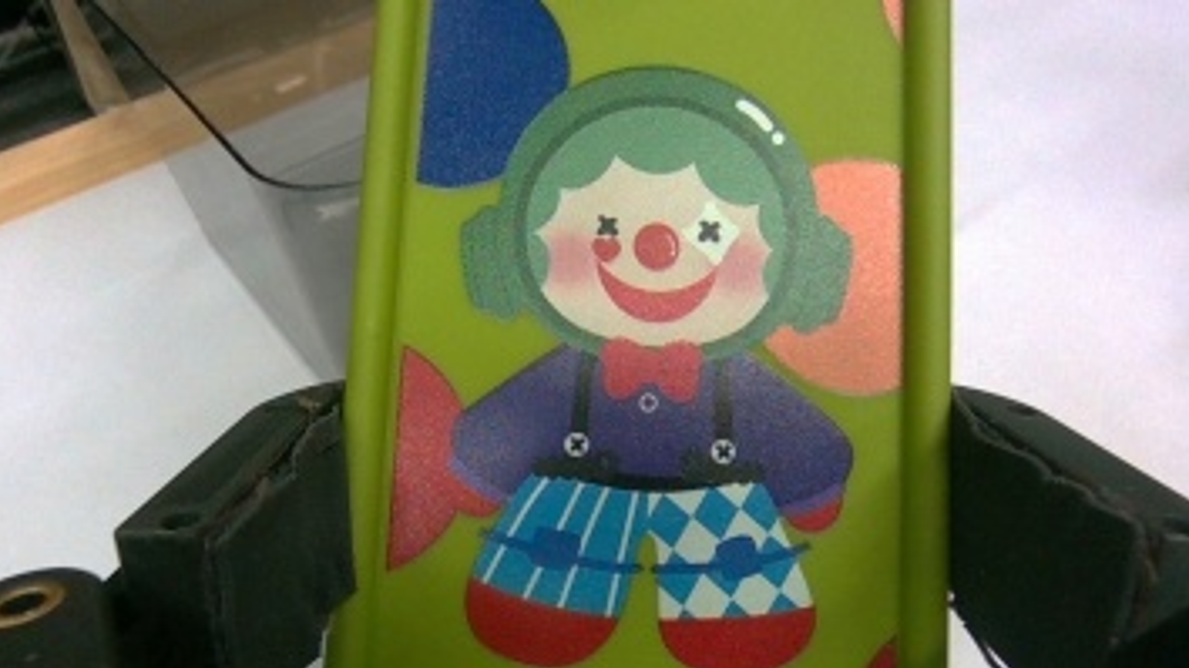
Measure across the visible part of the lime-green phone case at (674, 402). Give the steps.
Real span ≈ 6.9 cm
Endpoints: (346, 400), (944, 405)
Span in pixels = √((944 − 346)² + (405 − 400)²) = 598 px
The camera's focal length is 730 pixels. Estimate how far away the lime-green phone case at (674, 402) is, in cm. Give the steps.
Distance from the camera = focal length × real span / span in pixels = 730 × 6.9 / 598 = 8.4 cm
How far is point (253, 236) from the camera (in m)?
0.183
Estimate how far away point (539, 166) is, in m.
0.088
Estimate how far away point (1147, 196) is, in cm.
28.9
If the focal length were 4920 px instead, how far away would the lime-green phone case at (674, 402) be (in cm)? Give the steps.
Distance from the camera = focal length × real span / span in pixels = 4920 × 6.9 / 598 = 56.8 cm
